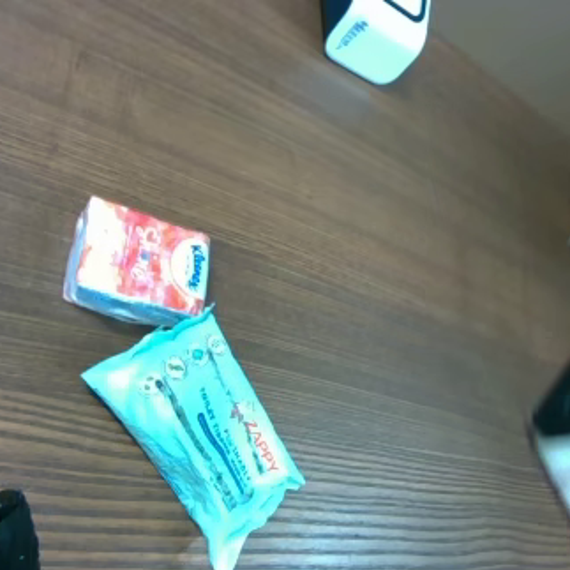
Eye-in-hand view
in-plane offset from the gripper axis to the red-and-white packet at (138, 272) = Left 9.2 cm, then down 3.9 cm.
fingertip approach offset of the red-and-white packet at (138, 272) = 21.2 cm.
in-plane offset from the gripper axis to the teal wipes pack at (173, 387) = Left 7.1 cm, then down 8.8 cm.
